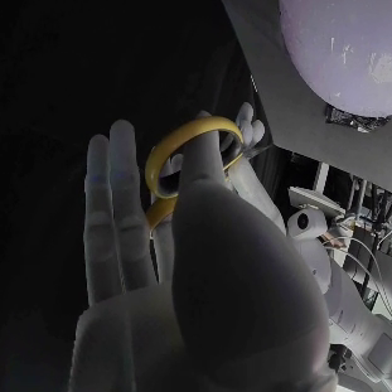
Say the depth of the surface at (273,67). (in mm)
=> About 301 millimeters.
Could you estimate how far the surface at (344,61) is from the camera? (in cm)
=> It's roughly 7.5 centimeters from the lens.
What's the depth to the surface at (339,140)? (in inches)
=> The camera is 15.3 inches from the surface at (339,140).
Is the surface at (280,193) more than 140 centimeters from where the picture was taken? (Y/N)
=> Y
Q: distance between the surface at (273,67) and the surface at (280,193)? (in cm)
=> I'd say 288.0 centimeters.
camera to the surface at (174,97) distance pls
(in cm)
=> Approximately 61.8 centimeters.
